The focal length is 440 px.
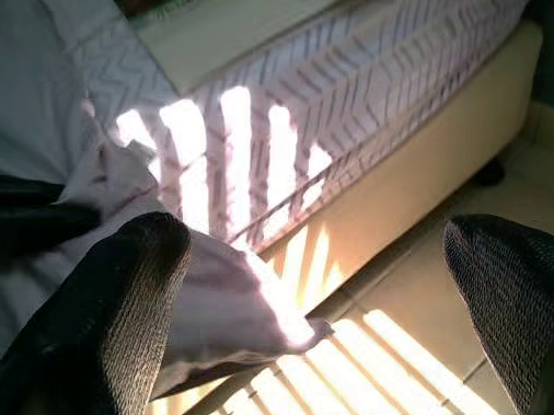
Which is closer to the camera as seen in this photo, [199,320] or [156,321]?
[156,321]

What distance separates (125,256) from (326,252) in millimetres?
514

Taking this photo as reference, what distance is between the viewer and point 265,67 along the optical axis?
0.394 meters

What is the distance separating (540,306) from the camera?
0.068 meters

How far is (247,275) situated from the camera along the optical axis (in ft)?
1.078

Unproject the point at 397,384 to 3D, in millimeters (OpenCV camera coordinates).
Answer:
(178, 261, 652)

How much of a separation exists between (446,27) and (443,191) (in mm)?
296

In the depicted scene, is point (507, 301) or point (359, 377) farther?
point (359, 377)

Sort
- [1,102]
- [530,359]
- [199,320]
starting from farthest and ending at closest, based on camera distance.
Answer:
[1,102] → [199,320] → [530,359]

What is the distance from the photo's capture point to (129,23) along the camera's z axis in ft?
1.664

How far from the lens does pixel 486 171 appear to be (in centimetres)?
81.0

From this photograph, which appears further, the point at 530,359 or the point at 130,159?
the point at 130,159

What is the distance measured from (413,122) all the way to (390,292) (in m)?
0.329

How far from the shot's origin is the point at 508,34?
0.571m

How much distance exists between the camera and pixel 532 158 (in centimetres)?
82.5

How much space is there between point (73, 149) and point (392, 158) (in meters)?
0.359

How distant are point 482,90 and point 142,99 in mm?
448

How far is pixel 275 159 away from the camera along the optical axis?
1.382ft

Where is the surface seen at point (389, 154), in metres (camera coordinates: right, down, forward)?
(0.134, -0.062, 0.528)

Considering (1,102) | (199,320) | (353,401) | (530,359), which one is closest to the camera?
(530,359)

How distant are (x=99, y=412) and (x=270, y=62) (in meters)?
0.367

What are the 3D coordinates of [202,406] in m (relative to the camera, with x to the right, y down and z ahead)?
(-0.118, 0.315, 0.709)

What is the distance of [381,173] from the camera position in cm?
54.4
